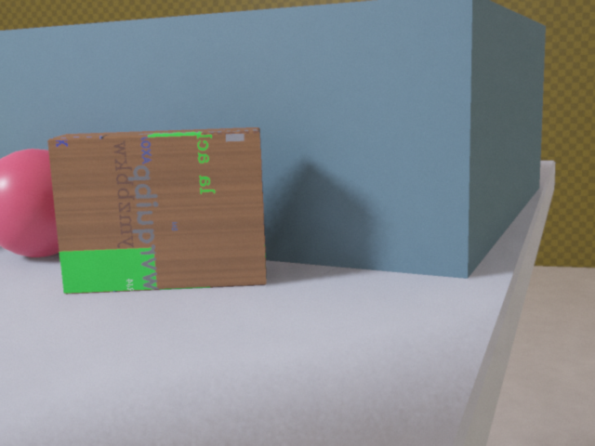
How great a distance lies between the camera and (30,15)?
13.722 feet

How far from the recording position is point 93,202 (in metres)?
0.295

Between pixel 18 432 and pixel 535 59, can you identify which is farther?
pixel 535 59

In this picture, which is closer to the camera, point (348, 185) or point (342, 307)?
point (342, 307)

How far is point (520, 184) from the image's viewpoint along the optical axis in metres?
0.438

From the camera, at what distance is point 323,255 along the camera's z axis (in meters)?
0.334

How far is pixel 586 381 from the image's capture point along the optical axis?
2352mm

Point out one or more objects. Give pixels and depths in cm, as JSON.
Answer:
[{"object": "ball", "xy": [27, 204], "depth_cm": 34.1}]

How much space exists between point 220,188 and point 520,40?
0.702 ft

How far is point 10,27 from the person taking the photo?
166.56 inches

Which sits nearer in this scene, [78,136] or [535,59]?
[78,136]

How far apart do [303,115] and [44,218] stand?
13.8 cm

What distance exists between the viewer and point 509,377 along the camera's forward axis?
240.0 centimetres

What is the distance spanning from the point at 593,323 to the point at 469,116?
9.409 ft

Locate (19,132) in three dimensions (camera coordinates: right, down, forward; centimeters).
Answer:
(-16.0, -5.2, 40.3)

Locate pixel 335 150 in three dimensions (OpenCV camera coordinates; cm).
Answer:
(1.7, -3.3, 32.1)

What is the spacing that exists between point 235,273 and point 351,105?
0.299 ft

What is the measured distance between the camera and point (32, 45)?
38.6 centimetres
